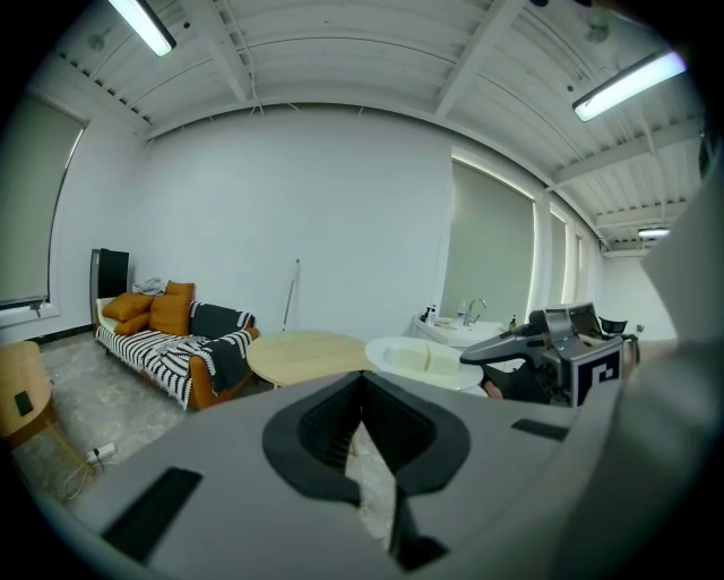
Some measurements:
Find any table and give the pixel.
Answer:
(307, 355)
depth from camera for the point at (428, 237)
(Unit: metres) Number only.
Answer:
1.34
